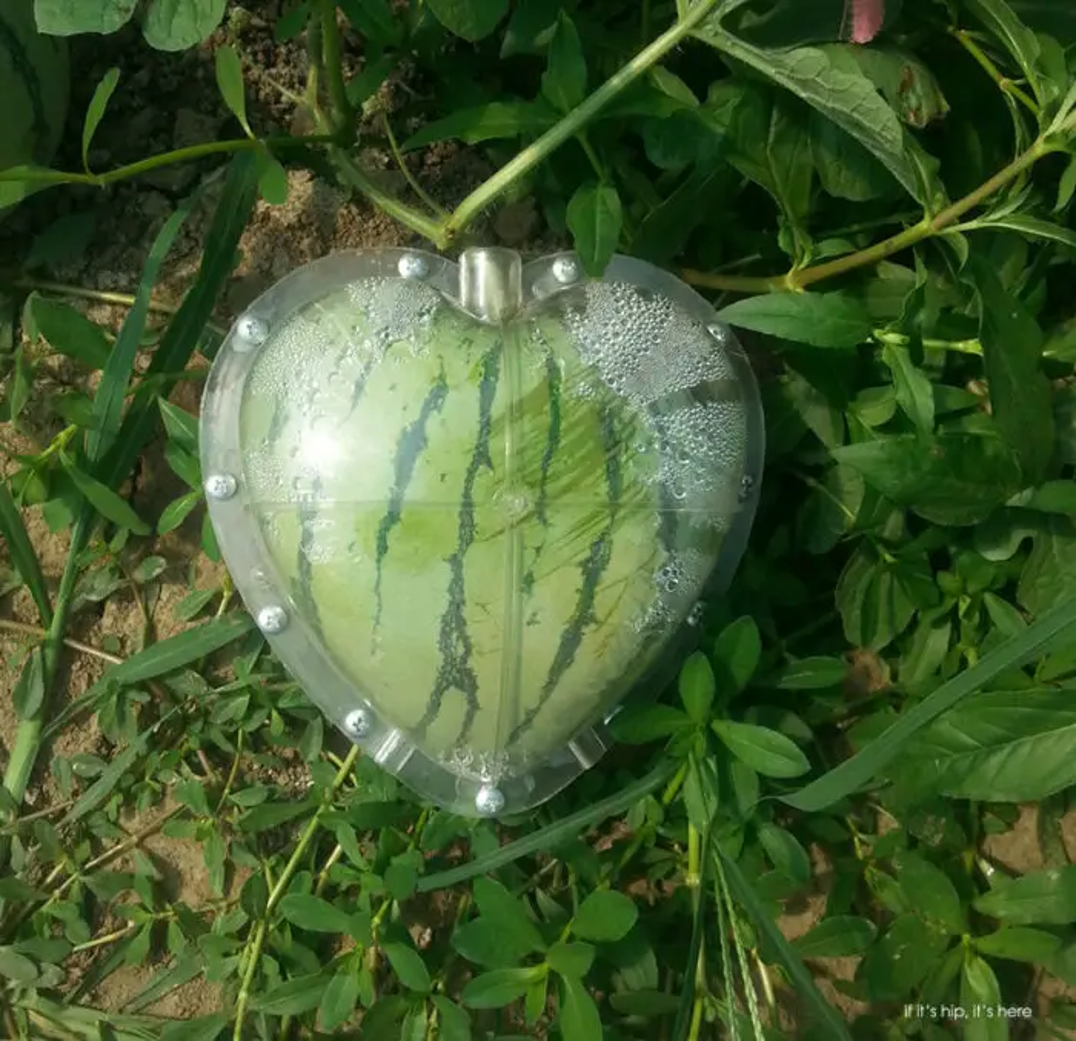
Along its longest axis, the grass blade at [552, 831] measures 4.1 inches.
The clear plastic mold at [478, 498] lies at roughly 23.0 inches from the camera.
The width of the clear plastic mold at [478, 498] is 7.6 inches.
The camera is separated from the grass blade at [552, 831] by 24.9 inches.
